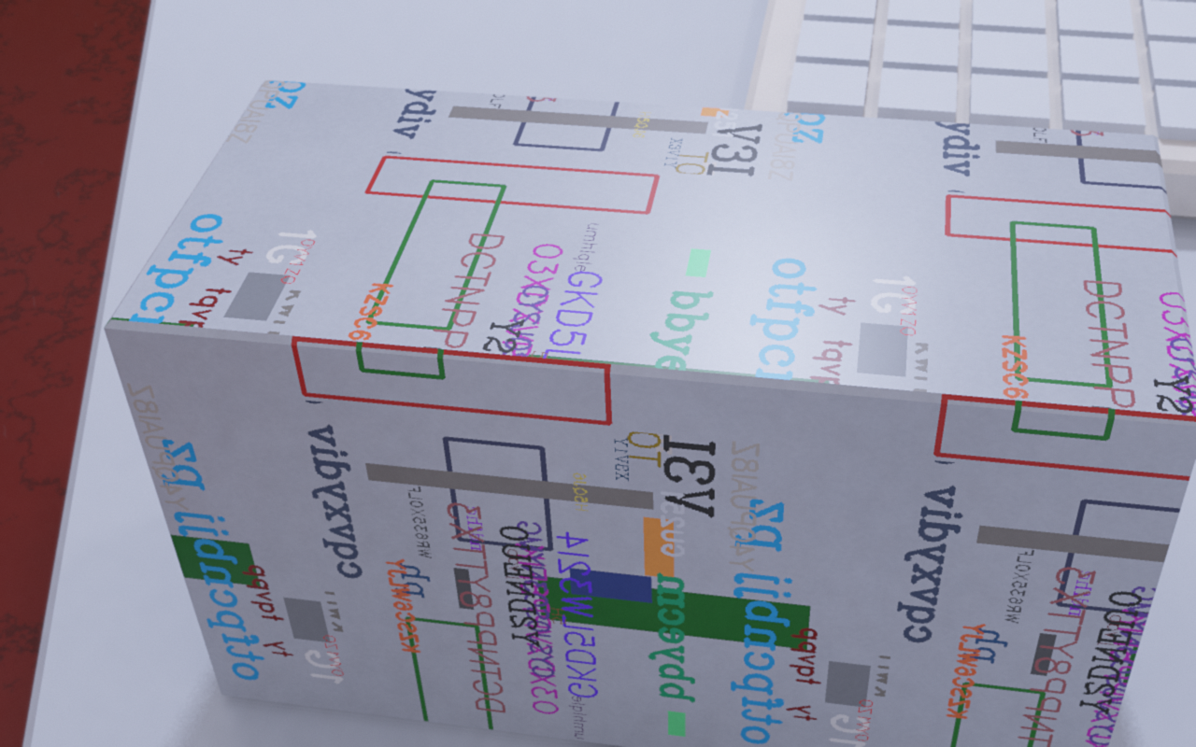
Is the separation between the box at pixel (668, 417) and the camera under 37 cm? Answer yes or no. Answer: yes
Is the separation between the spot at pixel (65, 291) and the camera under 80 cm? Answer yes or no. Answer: no
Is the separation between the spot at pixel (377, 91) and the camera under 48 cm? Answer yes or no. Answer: yes
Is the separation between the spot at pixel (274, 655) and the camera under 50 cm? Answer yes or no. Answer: yes
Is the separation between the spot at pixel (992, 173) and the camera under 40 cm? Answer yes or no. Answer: yes
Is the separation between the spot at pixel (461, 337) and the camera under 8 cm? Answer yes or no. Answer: no
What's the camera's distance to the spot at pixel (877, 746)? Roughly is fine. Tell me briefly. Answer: It's roughly 22 cm from the lens.
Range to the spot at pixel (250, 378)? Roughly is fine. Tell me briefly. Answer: Close to 19 cm.
